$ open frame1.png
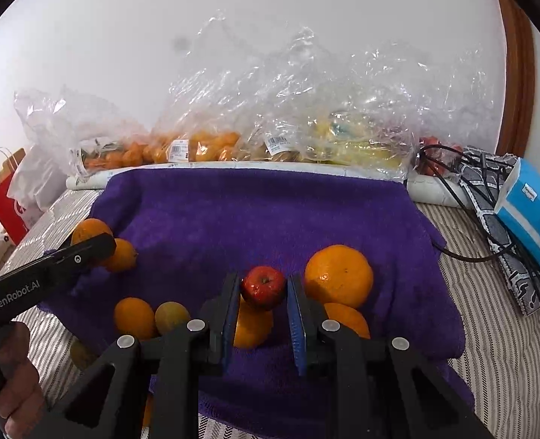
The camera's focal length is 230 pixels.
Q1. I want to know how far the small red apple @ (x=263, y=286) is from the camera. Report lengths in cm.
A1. 10.9 cm.

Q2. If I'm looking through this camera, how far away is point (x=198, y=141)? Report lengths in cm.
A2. 31.7 cm.

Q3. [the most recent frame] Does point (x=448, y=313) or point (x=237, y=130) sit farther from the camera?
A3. Point (x=237, y=130).

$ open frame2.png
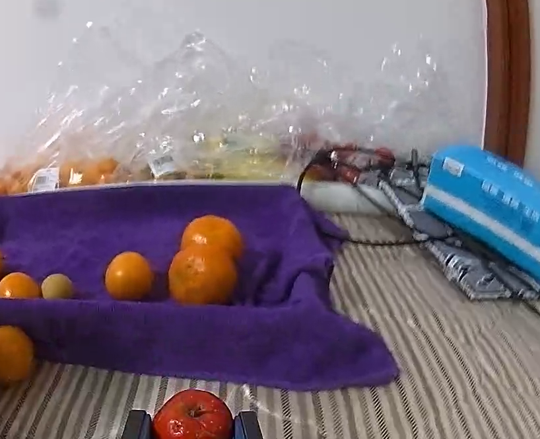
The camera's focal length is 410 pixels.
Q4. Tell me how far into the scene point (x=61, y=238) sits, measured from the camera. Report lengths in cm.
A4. 35.0 cm.

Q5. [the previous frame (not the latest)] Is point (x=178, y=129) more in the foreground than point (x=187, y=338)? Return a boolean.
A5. False

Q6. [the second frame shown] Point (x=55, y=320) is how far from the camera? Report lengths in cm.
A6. 19.5 cm.

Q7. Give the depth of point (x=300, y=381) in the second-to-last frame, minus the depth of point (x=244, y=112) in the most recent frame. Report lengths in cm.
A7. -35.5 cm.

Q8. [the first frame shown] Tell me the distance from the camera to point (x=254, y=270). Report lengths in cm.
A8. 11.8 cm.

